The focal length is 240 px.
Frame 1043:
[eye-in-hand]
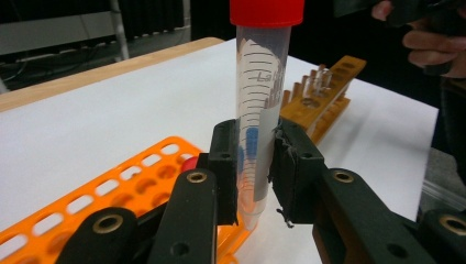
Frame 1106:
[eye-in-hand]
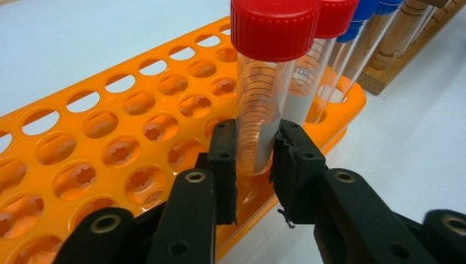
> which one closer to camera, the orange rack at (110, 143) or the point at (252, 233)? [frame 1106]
the orange rack at (110, 143)
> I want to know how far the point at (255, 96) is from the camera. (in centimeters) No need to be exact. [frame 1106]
~6 centimetres
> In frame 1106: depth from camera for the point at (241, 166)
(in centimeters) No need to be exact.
~9 centimetres
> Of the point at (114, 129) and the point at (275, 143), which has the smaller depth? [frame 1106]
the point at (275, 143)
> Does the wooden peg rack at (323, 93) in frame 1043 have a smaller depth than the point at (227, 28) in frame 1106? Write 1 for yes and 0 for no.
0
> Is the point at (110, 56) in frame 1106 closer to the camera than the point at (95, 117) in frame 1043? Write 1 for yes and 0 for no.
1
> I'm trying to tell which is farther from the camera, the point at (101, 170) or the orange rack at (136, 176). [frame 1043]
the point at (101, 170)
